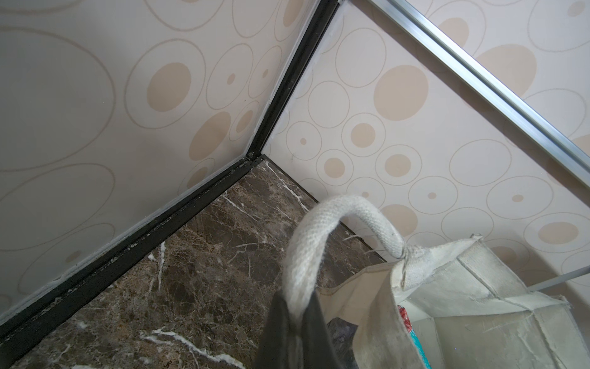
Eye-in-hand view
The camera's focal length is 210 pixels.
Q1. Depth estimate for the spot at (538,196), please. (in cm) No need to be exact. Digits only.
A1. 45

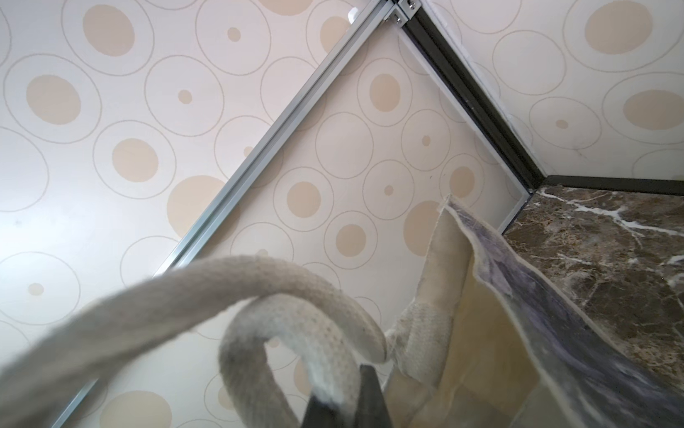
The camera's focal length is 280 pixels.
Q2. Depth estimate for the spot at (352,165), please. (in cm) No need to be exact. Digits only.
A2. 50

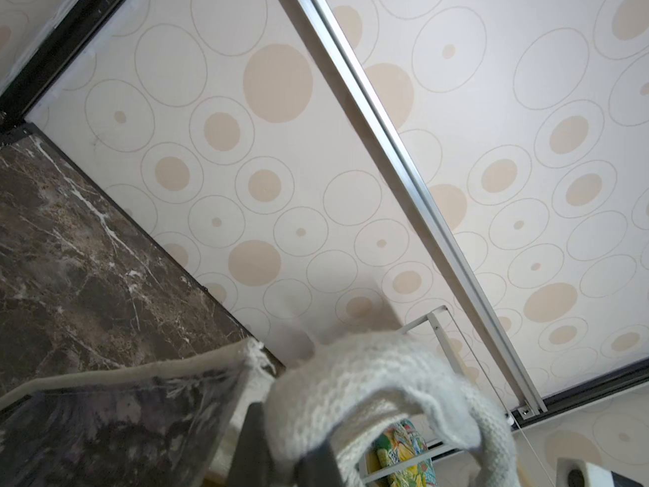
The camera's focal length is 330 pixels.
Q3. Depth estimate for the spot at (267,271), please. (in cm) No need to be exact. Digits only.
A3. 67

